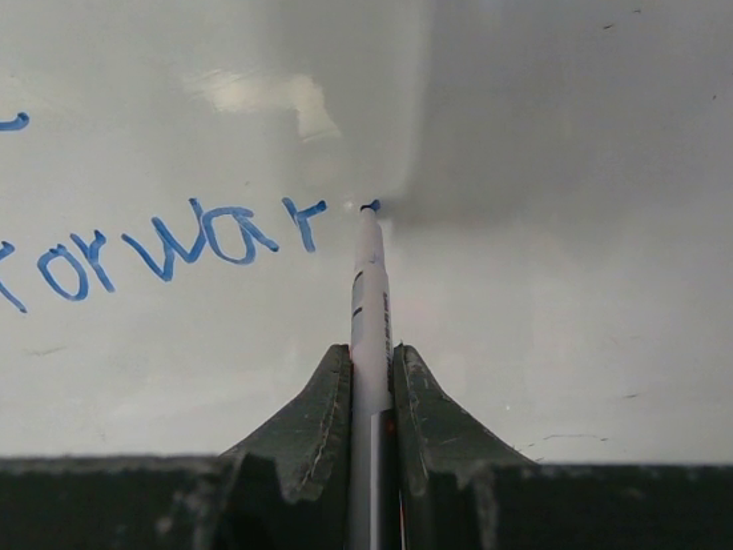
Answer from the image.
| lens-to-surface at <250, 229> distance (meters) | 0.188 |
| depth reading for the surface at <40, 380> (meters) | 0.246 |
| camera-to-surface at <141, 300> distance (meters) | 0.212 |
